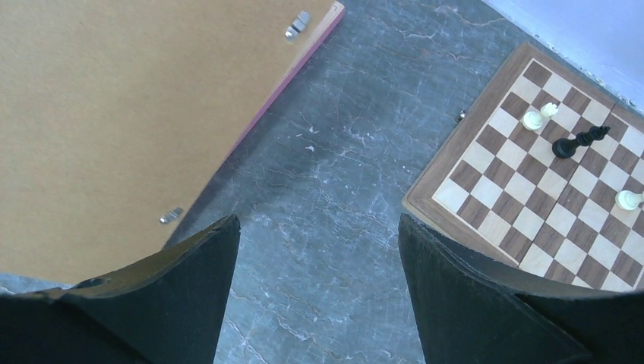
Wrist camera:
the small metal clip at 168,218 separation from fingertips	20 cm
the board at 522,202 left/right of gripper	Right
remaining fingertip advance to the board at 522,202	14 cm
